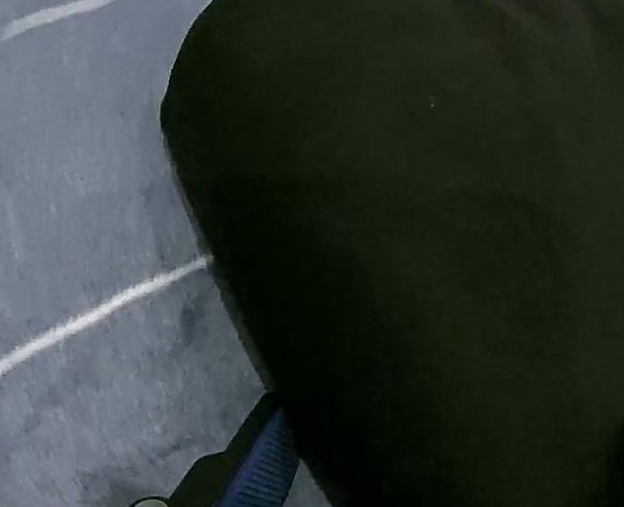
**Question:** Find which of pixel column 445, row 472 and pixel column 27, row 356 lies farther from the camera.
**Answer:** pixel column 27, row 356

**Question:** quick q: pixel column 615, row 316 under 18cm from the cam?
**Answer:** Yes.

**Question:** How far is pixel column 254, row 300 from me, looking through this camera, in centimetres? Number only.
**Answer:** 13

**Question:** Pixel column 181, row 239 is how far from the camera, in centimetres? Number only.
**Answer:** 15

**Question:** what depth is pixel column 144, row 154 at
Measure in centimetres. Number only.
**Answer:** 16

